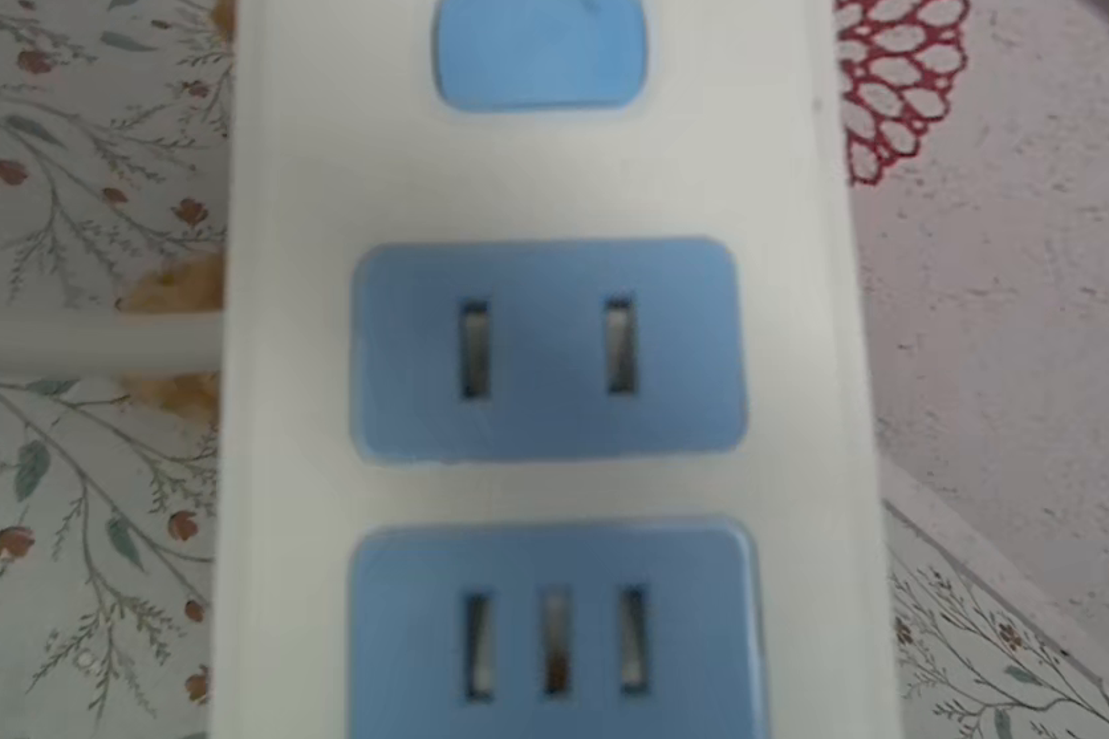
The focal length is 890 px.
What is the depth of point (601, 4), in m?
0.088
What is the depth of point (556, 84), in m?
0.086
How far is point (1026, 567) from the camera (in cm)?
58.3
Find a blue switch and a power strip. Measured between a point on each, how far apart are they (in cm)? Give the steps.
Blue switch: at (545, 37), depth ≈ 8.7 cm
Power strip: at (564, 374), depth ≈ 7.8 cm
Offset across the image ≈ 3.0 cm
Depth offset = 8.7 − 7.8 = 0.9 cm
Straight-line distance = √(offset across the image² + depth offset²) = √(3.0² + 0.9²) = 3.1 cm
